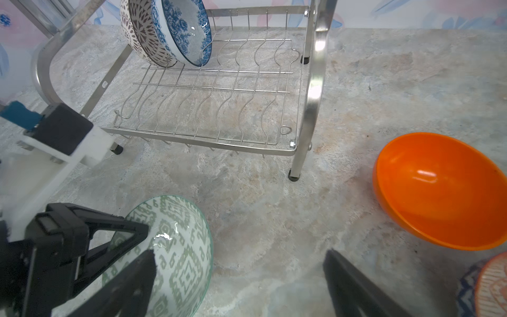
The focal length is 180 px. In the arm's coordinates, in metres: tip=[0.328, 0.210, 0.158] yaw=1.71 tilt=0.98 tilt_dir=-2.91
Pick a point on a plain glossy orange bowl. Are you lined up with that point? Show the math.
Plain glossy orange bowl: at (438, 191)
Spot straight below the gripper: (259, 262)
Offset right in the picture: about 0.208 m
Offset up in the picture: about 0.067 m
Picture right, in the arm's axes = (cos(yaw), sin(yaw)) = (cos(1.71), sin(1.71)) = (-0.139, 0.990)
Picture up, in the arm's axes = (-sin(yaw), cos(yaw)) = (-0.990, -0.139)
Move = offset right * picture right + offset up * picture up = 0.208 * (-0.139, 0.990) + 0.067 * (-0.990, -0.139) = (-0.095, 0.197) m
Goal = tip + move = (0.328, 0.210) + (-0.095, 0.197) = (0.233, 0.407) m
Distance to move = sqrt((-0.095)^2 + 0.197^2) = 0.219 m
Lined up (within 0.02 m)? 0.219 >= 0.02, so no
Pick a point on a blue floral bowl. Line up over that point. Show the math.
Blue floral bowl: at (183, 30)
Spot straight below the gripper: (259, 262)
Offset right in the picture: about -0.117 m
Offset up in the picture: about 0.347 m
Picture right, in the arm's axes = (cos(yaw), sin(yaw)) = (cos(1.71), sin(1.71)) = (-0.139, 0.990)
Picture up, in the arm's axes = (-sin(yaw), cos(yaw)) = (-0.990, -0.139)
Move = offset right * picture right + offset up * picture up = -0.117 * (-0.139, 0.990) + 0.347 * (-0.990, -0.139) = (-0.327, -0.164) m
Goal = tip + move = (0.328, 0.210) + (-0.327, -0.164) = (0.001, 0.046) m
Distance to move = sqrt((-0.327)^2 + (-0.164)^2) = 0.366 m
Lined up already (within 0.02 m)? 0.366 >= 0.02, so no
